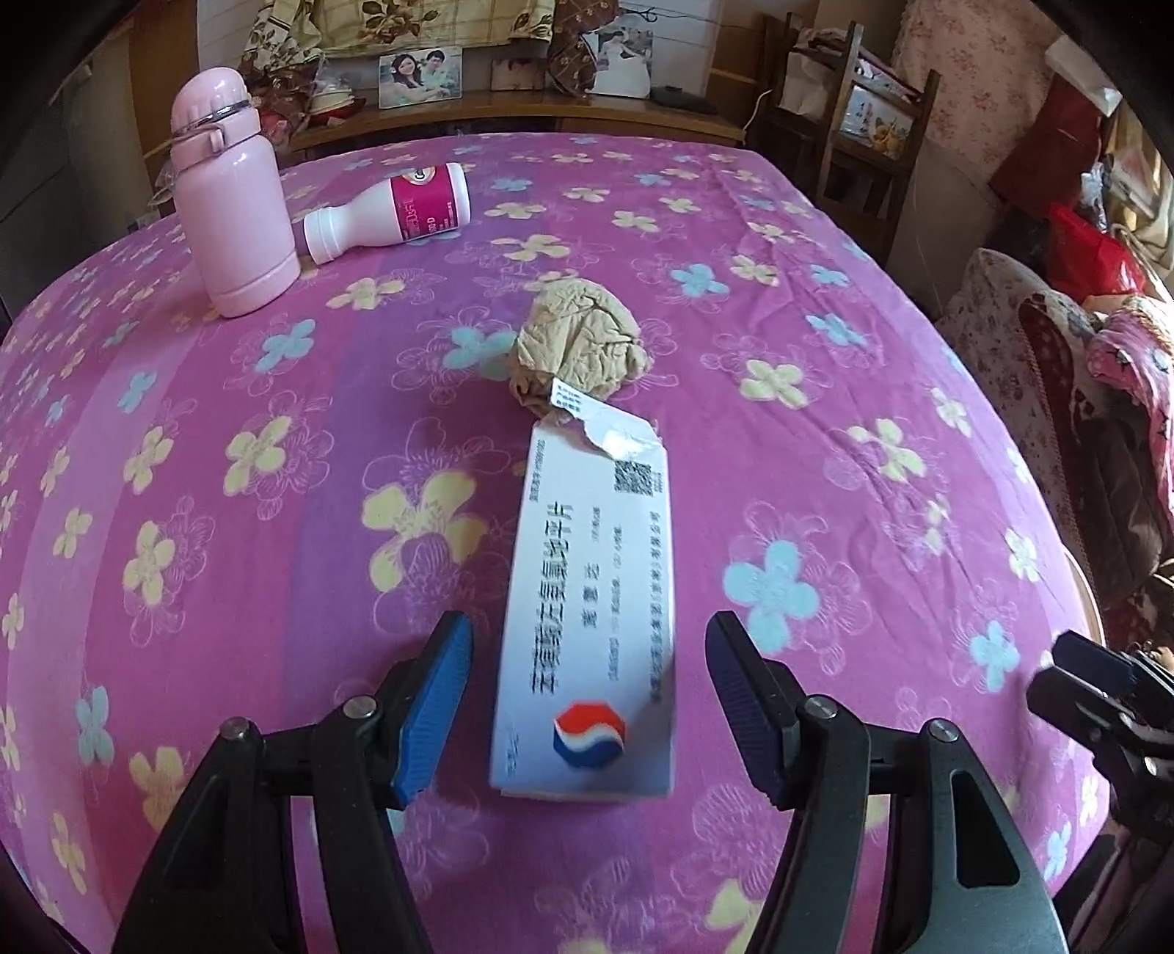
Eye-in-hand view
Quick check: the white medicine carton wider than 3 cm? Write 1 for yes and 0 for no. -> 1
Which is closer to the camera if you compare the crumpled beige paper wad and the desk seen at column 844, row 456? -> the crumpled beige paper wad
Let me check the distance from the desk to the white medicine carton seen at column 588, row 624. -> 14.7 cm
